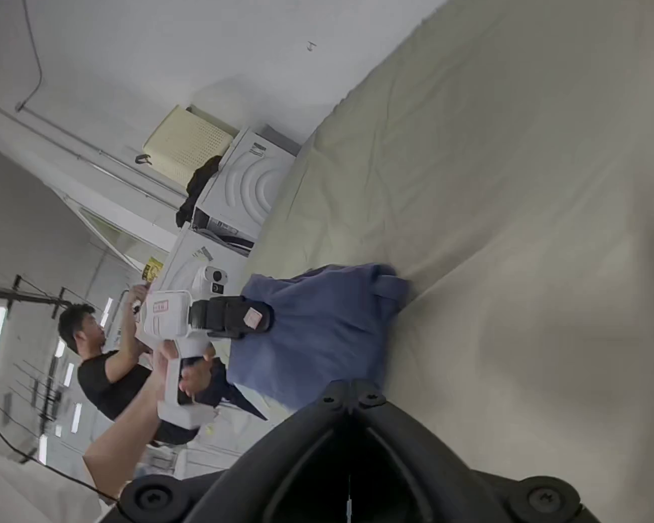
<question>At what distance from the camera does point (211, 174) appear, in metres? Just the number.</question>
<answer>1.3</answer>
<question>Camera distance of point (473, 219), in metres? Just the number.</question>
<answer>0.2</answer>
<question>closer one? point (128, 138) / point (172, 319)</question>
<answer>point (172, 319)</answer>
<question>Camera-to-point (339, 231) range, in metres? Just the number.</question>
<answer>0.4</answer>
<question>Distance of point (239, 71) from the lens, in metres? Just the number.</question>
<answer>1.2</answer>
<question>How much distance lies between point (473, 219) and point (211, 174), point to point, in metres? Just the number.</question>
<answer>1.4</answer>
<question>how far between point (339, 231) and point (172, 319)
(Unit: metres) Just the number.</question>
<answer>0.3</answer>
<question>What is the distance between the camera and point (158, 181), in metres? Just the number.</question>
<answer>1.9</answer>
